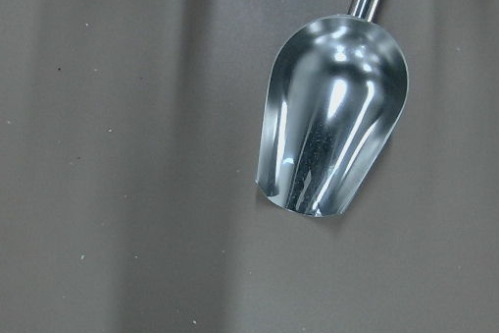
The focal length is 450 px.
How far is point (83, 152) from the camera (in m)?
0.370
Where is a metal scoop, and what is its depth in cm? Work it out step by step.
Position in the image: (339, 80)
Opposite edges: (279, 52), (407, 78)
Size in the image = √((407 - 279)² + (78 - 52)²) = 131 px
Real size ≈ 9.1 cm
Depth = focal length × real size / size in the image = 450 × 9.1 / 131 = 31.3 cm
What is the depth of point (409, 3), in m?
0.364
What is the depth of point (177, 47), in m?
0.373
